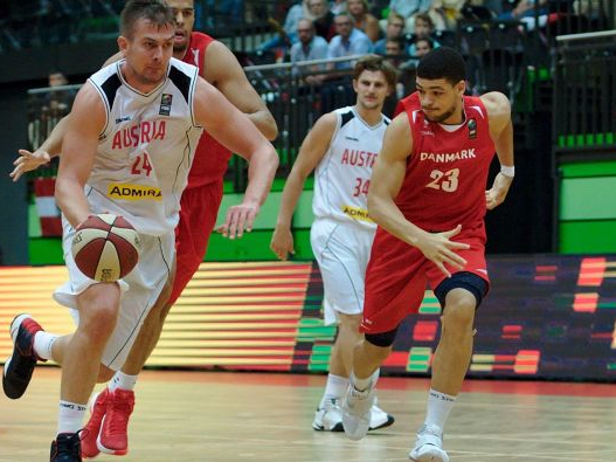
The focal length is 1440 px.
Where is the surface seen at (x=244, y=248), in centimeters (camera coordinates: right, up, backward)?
(-85, -23, -1929)

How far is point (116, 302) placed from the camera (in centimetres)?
612

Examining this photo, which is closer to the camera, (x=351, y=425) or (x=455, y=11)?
(x=351, y=425)

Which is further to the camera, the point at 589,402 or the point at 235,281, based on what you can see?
the point at 235,281

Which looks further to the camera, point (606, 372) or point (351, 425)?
point (606, 372)

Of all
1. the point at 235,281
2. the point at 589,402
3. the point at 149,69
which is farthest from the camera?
the point at 235,281

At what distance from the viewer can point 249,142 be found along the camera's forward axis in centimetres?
663

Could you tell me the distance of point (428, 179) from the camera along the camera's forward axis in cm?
744

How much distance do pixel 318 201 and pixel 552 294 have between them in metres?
4.04

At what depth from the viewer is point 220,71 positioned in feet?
25.7

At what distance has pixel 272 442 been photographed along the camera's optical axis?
7.94 m

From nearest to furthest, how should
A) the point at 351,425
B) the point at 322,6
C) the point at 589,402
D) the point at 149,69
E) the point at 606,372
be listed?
the point at 149,69, the point at 351,425, the point at 589,402, the point at 606,372, the point at 322,6

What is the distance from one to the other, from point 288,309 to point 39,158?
846 cm

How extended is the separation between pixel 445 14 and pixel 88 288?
12220 millimetres

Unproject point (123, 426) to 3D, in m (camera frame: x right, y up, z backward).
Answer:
(-0.93, -0.98, -7.25)

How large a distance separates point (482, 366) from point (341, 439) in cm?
535

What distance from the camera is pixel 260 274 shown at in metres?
15.3

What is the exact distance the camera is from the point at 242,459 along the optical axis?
708 centimetres

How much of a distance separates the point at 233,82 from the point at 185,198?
2.32ft

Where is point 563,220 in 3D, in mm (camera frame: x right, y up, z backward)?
(2824, 116, -15920)

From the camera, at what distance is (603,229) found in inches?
615

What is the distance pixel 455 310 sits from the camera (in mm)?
6969

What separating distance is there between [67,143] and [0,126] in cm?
2077
